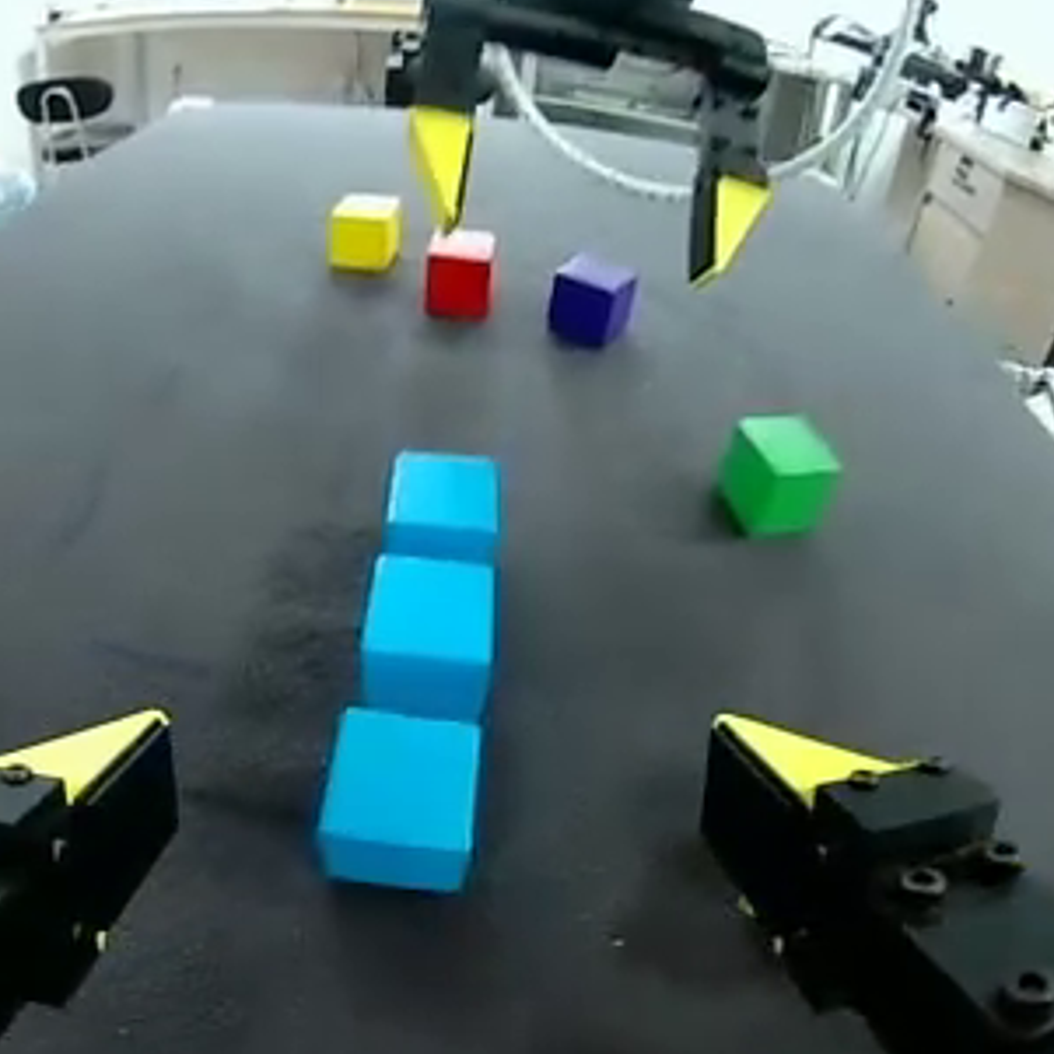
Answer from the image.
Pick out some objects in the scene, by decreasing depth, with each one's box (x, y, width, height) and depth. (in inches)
black office chair: [18, 74, 112, 91], 68.7 in
yellow cube: [329, 193, 74, 80], 14.5 in
red cube: [424, 231, 70, 88], 13.2 in
purple cube: [546, 256, 91, 91], 12.8 in
green cube: [718, 417, 122, 119], 8.8 in
blue cube: [385, 452, 116, 112], 8.0 in
blue cube: [361, 557, 136, 164], 6.7 in
blue cube: [315, 707, 165, 186], 5.4 in

